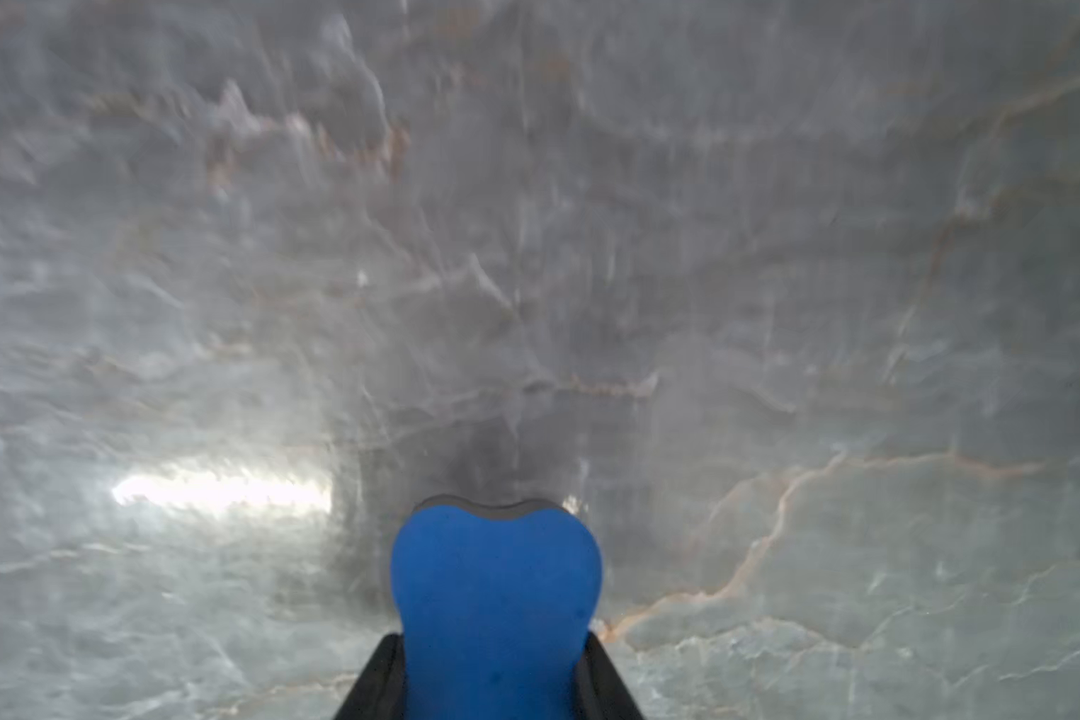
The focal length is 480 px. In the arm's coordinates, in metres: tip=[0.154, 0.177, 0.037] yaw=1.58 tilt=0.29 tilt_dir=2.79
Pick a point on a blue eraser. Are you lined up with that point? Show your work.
Blue eraser: pixel (494, 569)
Going straight down, the gripper lands at: (484, 665)
Gap right in the picture ≈ 0.001 m
Gap up in the picture ≈ 0.023 m
Picture right, in the arm's axes = (cos(yaw), sin(yaw)) = (cos(1.58), sin(1.58)) = (-0.009, 1.000)
Picture up, in the arm's axes = (-sin(yaw), cos(yaw)) = (-1.000, -0.009)
Move = gap right × picture right + gap up × picture up = 0.001 × (-0.009, 1.000) + 0.023 × (-1.000, -0.009) = (-0.023, 0.001) m
New position = tip + move = (0.154, 0.177) + (-0.023, 0.001) = (0.131, 0.178) m
Distance to move = √((-0.023)² + 0.001²) = 0.023 m
Lined up (within 0.02 m)? 0.023 ≥ 0.02, so no
